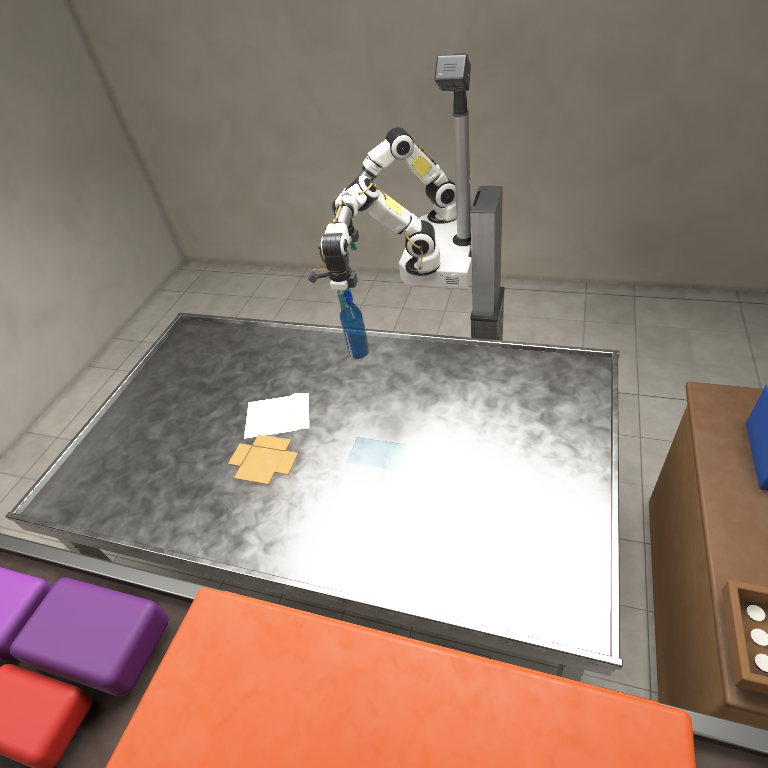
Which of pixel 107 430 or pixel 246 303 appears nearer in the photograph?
pixel 107 430

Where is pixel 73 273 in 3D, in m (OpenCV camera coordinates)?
(-2.060, -0.733, 3.563)

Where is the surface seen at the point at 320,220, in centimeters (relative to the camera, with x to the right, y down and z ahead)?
(-46.5, -119.6, 392.9)

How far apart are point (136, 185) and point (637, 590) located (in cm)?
411.4

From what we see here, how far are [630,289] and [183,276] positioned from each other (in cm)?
341.9

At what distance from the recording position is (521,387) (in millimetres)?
1930

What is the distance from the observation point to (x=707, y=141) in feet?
9.436

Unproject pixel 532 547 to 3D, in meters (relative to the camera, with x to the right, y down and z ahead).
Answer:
(0.415, 0.457, 1.501)

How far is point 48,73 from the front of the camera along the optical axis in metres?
3.240

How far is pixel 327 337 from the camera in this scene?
2275mm

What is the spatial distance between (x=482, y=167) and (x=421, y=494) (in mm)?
2404

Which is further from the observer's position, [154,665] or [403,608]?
[403,608]

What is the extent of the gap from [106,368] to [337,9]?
266.7 cm

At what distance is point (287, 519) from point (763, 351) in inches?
112.59

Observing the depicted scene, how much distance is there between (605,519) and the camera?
60.28 inches

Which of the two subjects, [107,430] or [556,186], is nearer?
[107,430]

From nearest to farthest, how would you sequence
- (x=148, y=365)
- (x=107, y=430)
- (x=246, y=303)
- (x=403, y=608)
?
1. (x=403, y=608)
2. (x=107, y=430)
3. (x=148, y=365)
4. (x=246, y=303)

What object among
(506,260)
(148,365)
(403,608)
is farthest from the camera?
(506,260)

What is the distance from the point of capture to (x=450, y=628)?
138.3 centimetres

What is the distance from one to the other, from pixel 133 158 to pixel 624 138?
3327 millimetres

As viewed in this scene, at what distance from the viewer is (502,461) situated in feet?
5.632

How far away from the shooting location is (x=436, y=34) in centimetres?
287.8

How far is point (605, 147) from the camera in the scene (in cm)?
303.9
